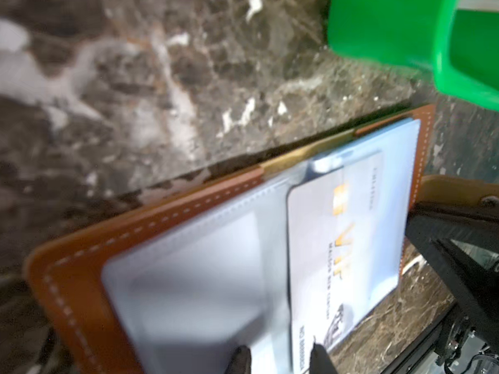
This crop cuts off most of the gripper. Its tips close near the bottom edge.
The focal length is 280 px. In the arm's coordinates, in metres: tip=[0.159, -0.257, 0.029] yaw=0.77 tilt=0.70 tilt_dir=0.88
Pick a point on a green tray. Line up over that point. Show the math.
Green tray: pixel (395, 18)
Spot straight below the gripper: (258, 344)
Gap right in the image: about 0.027 m
Gap up in the image: about 0.095 m
Image right, in the arm's axes = (cos(yaw), sin(yaw)) = (cos(0.77), sin(0.77)) = (0.718, 0.696)
Image up, in the arm's axes = (-sin(yaw), cos(yaw)) = (-0.696, 0.718)
Move = gap right * image right + gap up * image up = 0.027 * (0.718, 0.696) + 0.095 * (-0.696, 0.718) = (-0.047, 0.087) m
Goal = tip + move = (0.159, -0.257) + (-0.047, 0.087) = (0.112, -0.170) m
Distance to move = sqrt((-0.047)^2 + 0.087^2) = 0.099 m
Lined up before the move (within 0.02 m)? 0.099 >= 0.02, so no
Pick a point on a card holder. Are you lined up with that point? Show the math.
Card holder: pixel (82, 271)
Spot straight below the gripper: (258, 344)
Gap right in the image: about -0.043 m
Gap up in the image: about 0.046 m
Image right, in the arm's axes = (cos(yaw), sin(yaw)) = (cos(0.77), sin(0.77)) = (0.718, 0.696)
Image up, in the arm's axes = (-sin(yaw), cos(yaw)) = (-0.696, 0.718)
Move = gap right * image right + gap up * image up = -0.043 * (0.718, 0.696) + 0.046 * (-0.696, 0.718) = (-0.063, 0.003) m
Goal = tip + move = (0.159, -0.257) + (-0.063, 0.003) = (0.096, -0.254) m
Distance to move = sqrt((-0.063)^2 + 0.003^2) = 0.063 m
Lined up (within 0.02 m)? 0.063 >= 0.02, so no
